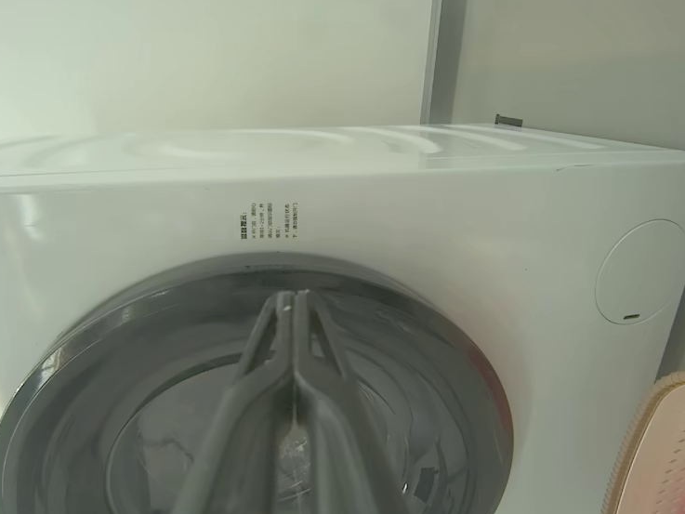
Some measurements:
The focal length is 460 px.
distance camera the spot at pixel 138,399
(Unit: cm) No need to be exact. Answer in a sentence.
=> The spot at pixel 138,399 has a depth from the camera of 39 centimetres.
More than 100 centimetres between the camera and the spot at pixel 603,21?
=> no
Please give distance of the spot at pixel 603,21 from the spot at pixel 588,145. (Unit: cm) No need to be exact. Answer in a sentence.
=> A string stretched from the spot at pixel 603,21 to the spot at pixel 588,145 would measure 19 centimetres.
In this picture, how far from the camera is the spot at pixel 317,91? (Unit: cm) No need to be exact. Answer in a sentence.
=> The depth of the spot at pixel 317,91 is 94 centimetres.
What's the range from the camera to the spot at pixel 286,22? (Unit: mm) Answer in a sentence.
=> In this image, the depth of the spot at pixel 286,22 is roughly 882 millimetres.
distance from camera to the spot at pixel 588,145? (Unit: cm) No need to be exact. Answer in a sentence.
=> The z-distance from the camera to the spot at pixel 588,145 is 56 centimetres.
